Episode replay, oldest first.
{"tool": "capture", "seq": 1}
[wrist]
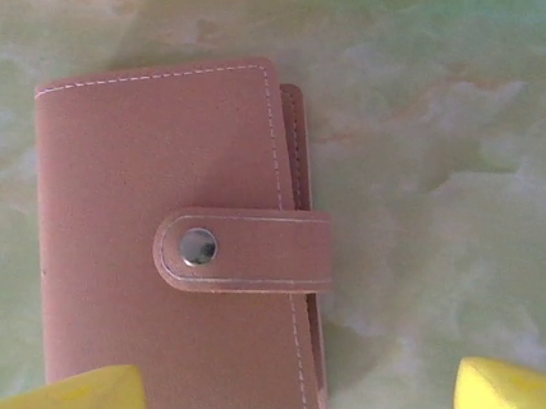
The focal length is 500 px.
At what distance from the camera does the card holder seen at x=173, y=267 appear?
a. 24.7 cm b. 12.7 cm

b

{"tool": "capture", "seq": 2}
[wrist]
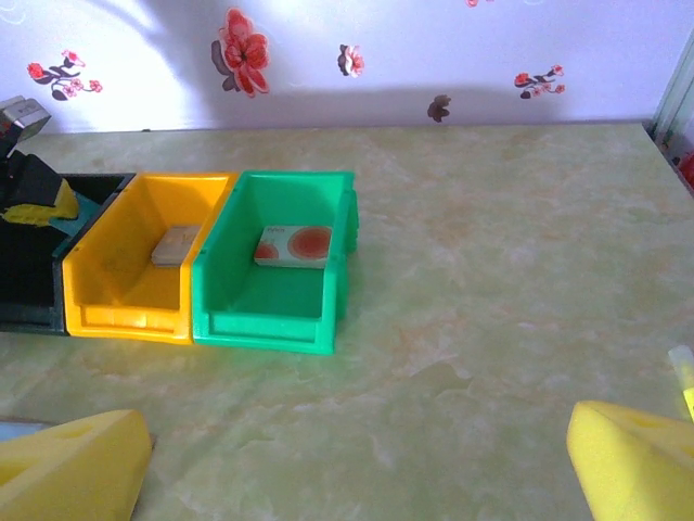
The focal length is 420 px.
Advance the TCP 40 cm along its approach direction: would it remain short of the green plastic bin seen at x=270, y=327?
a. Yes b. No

b

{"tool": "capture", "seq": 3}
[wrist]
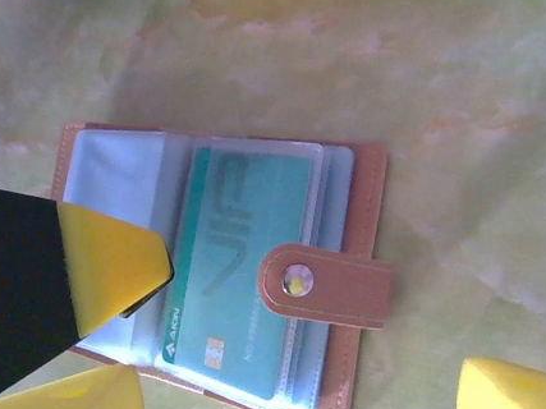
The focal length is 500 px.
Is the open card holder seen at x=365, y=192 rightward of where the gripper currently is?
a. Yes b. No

a

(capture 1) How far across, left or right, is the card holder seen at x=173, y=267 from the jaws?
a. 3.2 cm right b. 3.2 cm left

b

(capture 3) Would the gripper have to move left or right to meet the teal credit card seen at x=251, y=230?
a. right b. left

b

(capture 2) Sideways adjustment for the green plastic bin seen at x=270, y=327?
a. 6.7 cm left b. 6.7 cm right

a

